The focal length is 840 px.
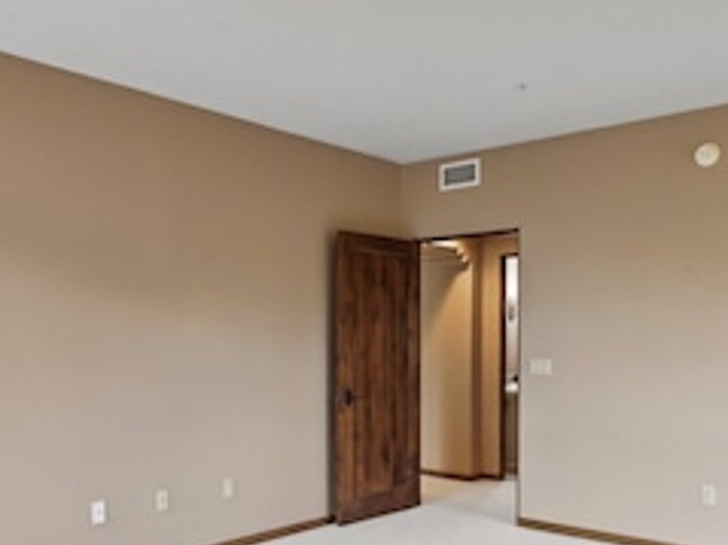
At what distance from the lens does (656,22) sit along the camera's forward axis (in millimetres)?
3781

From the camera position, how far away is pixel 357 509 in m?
5.83

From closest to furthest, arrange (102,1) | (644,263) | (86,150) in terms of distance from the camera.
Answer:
(102,1) → (86,150) → (644,263)

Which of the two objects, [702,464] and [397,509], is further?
[397,509]

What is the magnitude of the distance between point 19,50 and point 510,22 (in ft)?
7.57

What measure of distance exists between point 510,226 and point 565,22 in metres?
2.33

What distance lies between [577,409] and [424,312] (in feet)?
8.55

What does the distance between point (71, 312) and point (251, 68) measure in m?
1.56

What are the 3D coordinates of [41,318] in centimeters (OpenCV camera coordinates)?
(-163, 24, 420)

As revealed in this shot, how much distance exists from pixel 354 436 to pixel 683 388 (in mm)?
2193

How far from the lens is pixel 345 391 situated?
5.84 metres

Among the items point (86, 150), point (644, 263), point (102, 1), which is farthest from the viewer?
point (644, 263)

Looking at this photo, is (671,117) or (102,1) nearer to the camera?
(102,1)

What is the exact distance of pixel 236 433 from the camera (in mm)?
5180

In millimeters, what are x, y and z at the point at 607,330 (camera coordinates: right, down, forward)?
(1547, 393, 5426)

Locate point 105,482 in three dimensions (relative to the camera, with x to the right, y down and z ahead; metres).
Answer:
(-1.40, 1.14, 4.42)

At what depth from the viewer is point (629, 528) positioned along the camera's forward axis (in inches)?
205

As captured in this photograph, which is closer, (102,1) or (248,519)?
(102,1)

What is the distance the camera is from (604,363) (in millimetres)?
5425

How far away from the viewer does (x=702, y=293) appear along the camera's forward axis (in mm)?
5063

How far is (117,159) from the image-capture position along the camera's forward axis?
4.64 metres

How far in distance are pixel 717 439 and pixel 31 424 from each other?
382 cm

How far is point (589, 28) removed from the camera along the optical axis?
385cm
